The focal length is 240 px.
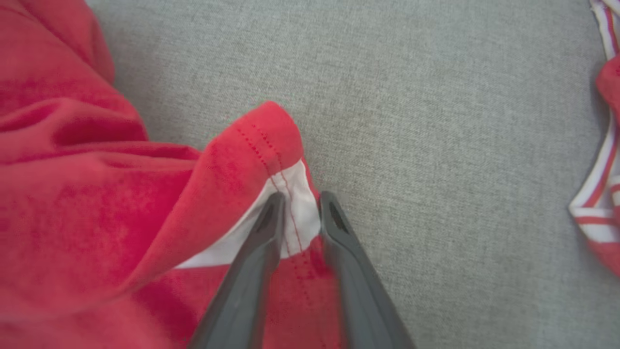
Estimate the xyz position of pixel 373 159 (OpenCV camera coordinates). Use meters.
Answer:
(0.030, -0.016, 0.112)

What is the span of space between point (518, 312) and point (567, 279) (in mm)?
29

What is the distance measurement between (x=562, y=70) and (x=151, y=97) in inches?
8.62

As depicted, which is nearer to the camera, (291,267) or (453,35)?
(291,267)

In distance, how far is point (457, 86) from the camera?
11.9 centimetres

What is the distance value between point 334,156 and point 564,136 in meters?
0.12

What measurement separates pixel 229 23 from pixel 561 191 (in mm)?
188

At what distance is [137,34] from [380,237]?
16.6 cm

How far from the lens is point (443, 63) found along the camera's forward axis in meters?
0.12

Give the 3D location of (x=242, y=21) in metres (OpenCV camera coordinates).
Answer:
(-0.036, -0.093, 0.126)

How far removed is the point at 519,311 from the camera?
0.329 ft

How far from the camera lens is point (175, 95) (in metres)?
0.12

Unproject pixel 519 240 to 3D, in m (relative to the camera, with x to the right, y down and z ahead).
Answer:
(0.095, 0.021, 0.105)

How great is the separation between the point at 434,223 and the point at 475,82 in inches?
3.05

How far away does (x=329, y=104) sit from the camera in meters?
0.12

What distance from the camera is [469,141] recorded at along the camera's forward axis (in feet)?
0.37

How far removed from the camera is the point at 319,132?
4.50 inches

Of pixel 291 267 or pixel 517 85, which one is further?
pixel 517 85

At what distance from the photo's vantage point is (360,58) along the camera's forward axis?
12.2 centimetres

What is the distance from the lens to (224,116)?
0.379 feet
